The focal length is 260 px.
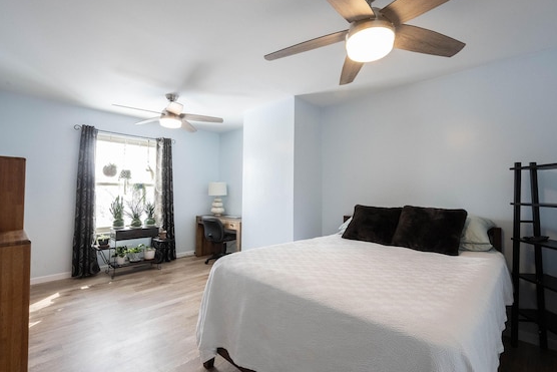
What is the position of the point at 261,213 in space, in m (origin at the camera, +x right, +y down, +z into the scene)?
(-0.25, 0.39, 3.81)

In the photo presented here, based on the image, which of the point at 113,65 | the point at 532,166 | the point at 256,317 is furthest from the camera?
the point at 113,65

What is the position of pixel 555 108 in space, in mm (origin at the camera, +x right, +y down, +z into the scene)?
(2328, -652, 2279)

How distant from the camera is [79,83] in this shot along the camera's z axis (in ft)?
9.68

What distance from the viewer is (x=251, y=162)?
13.1 ft

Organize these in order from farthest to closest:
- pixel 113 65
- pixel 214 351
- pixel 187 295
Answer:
pixel 187 295 → pixel 113 65 → pixel 214 351

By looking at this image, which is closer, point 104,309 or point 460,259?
point 460,259

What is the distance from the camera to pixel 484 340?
112cm

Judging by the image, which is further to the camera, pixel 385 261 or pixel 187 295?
pixel 187 295

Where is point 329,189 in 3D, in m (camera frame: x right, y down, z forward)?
(0.71, 0.04, 3.74)

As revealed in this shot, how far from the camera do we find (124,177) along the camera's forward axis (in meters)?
4.17

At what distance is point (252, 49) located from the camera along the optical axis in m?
2.28

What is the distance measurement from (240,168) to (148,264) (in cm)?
229

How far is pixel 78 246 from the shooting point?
3.65m

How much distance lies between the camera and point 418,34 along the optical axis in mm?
1592

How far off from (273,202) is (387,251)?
1.73 meters

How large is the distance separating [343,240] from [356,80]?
174 centimetres

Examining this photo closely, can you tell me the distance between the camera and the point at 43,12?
178 cm

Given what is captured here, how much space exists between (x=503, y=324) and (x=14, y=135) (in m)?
5.32

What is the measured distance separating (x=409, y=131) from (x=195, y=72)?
2457 millimetres

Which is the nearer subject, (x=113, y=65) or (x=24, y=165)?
(x=24, y=165)

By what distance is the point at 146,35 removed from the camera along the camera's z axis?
2.05 m

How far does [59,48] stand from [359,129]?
3.25m
